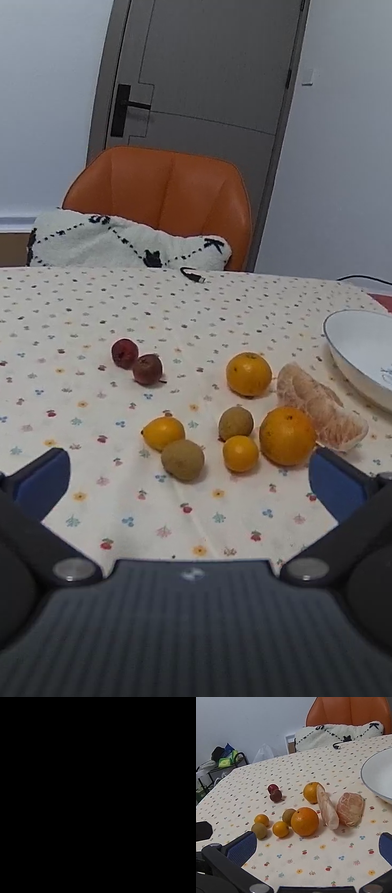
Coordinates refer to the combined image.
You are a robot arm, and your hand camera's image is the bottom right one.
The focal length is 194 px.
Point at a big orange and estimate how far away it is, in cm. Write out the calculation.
Position in the image: (305, 821)
Endpoints: (297, 834), (313, 809)
Span in pixels = sqrt((313 - 297)**2 + (834 - 809)**2) = 30 px
Real span ~ 4.3 cm
Depth = focal length * real span / span in pixels = 194 * 4.3 / 30 = 27.8 cm
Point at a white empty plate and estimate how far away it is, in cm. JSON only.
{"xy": [389, 761], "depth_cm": 37.1}
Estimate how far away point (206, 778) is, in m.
2.099
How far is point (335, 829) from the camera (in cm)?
28.3
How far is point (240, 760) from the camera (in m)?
1.949
